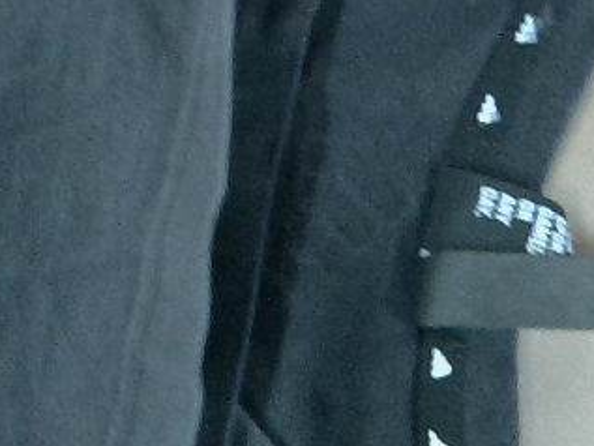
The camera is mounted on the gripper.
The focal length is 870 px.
Query: Tell me if the surface at (488, 360) is beyond 17 inches from the camera. Reply YES or NO.
Result: NO
Query: Need depth of the collar at (519, 104) from the camera. Tell me briefly.
Result: Looks like 8.5 inches.
Query: From where this photo was taken, how far away is the surface at (478, 6)? Tell me briefly.
Result: Looks like 8.8 inches.
Query: Give the depth of the surface at (311, 308) relative to the camera. Tell me briefly.
Result: Depth: 8.7 inches.
Query: Judging from the image, how far is the surface at (463, 223) from the collar at (519, 104)? Tell me briefly.
Result: Straight line: 1.3 inches.
